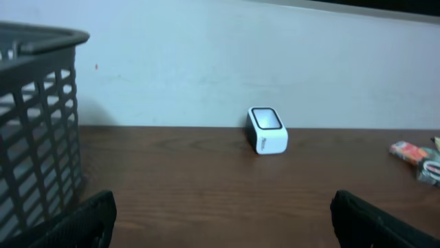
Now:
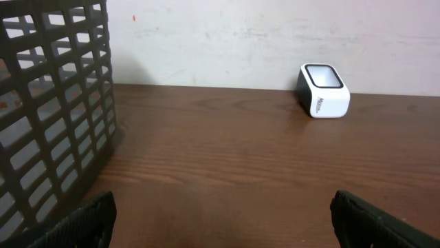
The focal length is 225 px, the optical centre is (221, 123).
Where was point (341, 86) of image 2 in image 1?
[280, 127]
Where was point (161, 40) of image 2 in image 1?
[122, 86]
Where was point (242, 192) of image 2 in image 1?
[197, 231]
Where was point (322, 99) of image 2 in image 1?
[265, 139]
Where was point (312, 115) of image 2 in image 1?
[258, 152]
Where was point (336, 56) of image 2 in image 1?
[277, 98]
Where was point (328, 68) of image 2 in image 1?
[271, 111]
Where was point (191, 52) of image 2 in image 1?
[151, 96]
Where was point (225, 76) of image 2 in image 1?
[183, 116]
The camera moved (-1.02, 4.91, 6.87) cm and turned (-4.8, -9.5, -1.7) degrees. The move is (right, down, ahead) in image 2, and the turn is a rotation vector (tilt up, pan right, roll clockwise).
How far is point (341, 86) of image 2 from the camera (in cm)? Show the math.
Same point in image 1: (280, 127)
Lens distortion: small
Corrected for the turn = (280, 127) rotated by (4.8, 9.5, 1.7) degrees = (322, 110)
Parallax in y = 110 − 86 = 24 px
Pixels from centre = 110 − 123 = -13 px
Depth = (focal length × move down − pixels from centre × move ahead) ÷ parallax = (225 × 4.91 − (-13) × 6.87) ÷ 24 = (1104.75 − (-89.31)) ÷ 24 = 1194.06 ÷ 24 = 49.8 cm
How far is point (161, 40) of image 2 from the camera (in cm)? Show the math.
Same point in image 1: (122, 86)
Lens distortion: small
Corrected for the turn = (122, 86) rotated by (4.8, 9.5, 1.7) degrees = (164, 67)
Parallax in y = 67 − 40 = 27 px
Pixels from centre = 67 − 123 = -56 px
Depth = (focal length × move down − pixels from centre × move ahead) ÷ parallax = (225 × 4.91 − (-56) × 6.87) ÷ 27 = (1104.75 − (-384.72)) ÷ 27 = 1489.47 ÷ 27 = 55.2 cm
